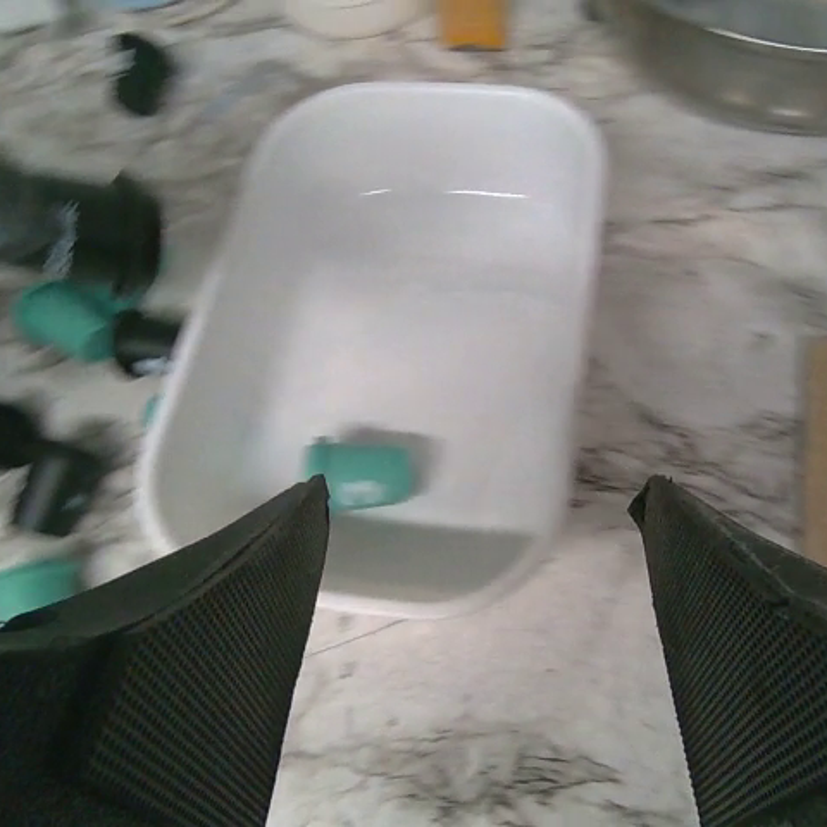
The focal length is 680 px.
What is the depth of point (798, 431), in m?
0.304
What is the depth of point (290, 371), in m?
0.339
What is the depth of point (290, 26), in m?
0.452
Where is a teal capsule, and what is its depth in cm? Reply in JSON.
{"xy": [362, 471], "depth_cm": 28.1}
